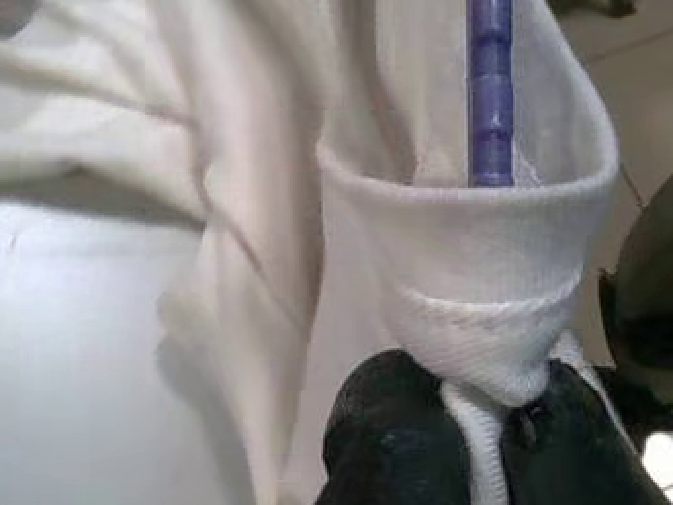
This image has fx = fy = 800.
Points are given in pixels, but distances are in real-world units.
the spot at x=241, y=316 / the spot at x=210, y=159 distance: 45 millimeters
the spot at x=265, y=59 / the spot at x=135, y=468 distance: 108 millimeters
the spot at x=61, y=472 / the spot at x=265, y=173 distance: 89 millimeters
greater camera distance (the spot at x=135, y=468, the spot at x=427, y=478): the spot at x=135, y=468
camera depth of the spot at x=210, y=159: 209 millimeters
